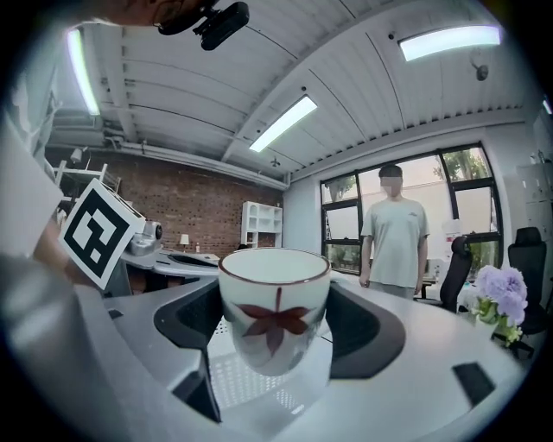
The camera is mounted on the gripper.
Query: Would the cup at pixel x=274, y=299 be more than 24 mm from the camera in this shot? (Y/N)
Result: Y.
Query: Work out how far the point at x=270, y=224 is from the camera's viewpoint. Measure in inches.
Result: Close to 125.9 in.
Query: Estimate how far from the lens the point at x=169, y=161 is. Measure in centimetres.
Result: About 208.6 cm.
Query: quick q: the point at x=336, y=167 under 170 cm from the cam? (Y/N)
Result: N.
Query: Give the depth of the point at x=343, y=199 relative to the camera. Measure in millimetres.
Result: Looks like 2711 mm.
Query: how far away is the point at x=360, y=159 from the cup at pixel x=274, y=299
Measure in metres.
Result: Looks like 2.899 m.
